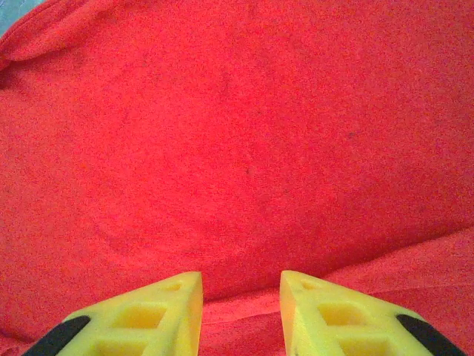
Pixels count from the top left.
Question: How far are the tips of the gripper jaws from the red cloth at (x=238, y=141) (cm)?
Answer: 10.5 cm

